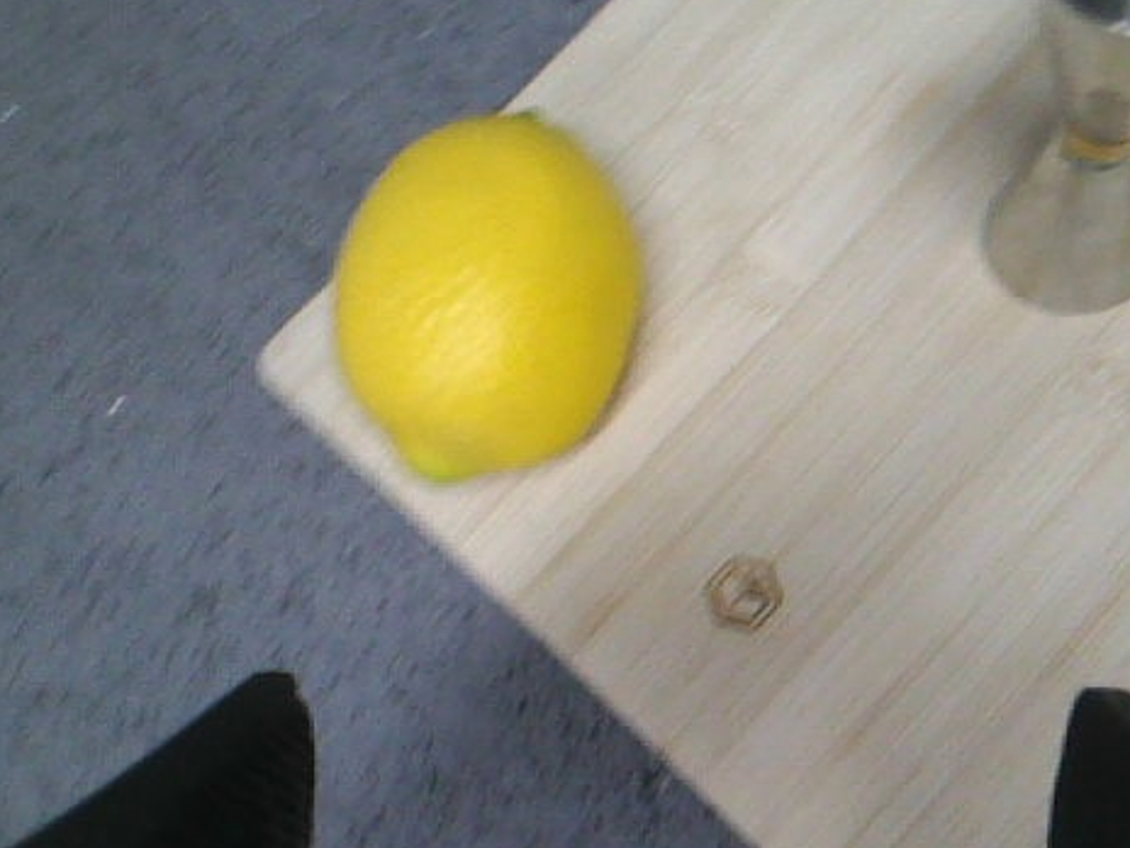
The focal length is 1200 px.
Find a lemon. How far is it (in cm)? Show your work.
Pixel: (488, 271)
Edge pixels: (489, 115), (489, 471)
Apparent size = 471 - 115 = 356 px
Actual size ≈ 7.5 cm
Distance = focal length * actual size / apparent size = 1200 * 7.5 / 356 = 25.3 cm
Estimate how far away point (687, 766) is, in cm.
26.2
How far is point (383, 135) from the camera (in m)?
0.347
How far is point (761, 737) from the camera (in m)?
0.262
